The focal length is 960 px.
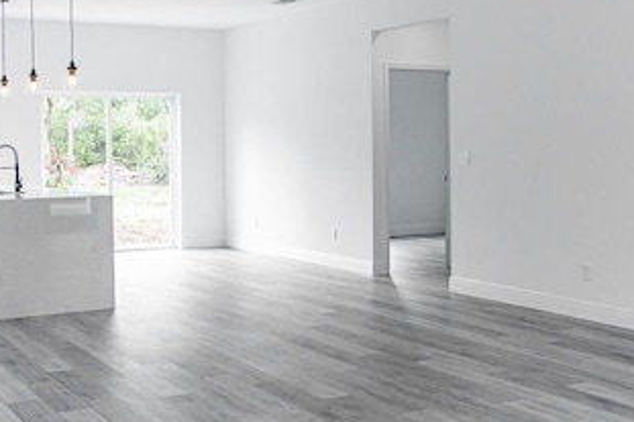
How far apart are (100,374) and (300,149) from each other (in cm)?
512

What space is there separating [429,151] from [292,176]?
10.1 ft

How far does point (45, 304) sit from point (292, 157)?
12.6 feet

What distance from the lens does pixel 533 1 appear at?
6854 millimetres

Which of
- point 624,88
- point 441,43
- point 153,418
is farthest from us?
point 441,43

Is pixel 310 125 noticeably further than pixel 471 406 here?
Yes

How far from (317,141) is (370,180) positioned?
1.01 m

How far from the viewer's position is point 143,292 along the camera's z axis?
25.7 ft

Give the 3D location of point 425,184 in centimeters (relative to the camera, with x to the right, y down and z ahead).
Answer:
(139, -35, 1253)

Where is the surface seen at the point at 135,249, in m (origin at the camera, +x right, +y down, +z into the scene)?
(-2.11, 0.45, 10.98)

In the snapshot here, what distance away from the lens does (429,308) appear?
23.0 feet

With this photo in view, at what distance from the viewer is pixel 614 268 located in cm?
635

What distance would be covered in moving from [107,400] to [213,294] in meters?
3.21

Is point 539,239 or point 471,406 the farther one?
point 539,239

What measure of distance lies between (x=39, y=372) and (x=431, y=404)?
6.86 feet

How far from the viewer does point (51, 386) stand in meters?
4.76

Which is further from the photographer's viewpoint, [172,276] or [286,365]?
[172,276]

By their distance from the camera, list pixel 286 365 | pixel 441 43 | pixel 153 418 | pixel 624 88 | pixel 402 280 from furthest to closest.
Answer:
pixel 441 43 → pixel 402 280 → pixel 624 88 → pixel 286 365 → pixel 153 418

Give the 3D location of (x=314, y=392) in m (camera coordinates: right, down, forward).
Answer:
(-0.01, 0.88, 4.67)

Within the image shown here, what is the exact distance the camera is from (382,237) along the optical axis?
8768 millimetres

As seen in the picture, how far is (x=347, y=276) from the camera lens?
874cm

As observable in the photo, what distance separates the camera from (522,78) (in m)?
6.97

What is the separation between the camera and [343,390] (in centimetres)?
471
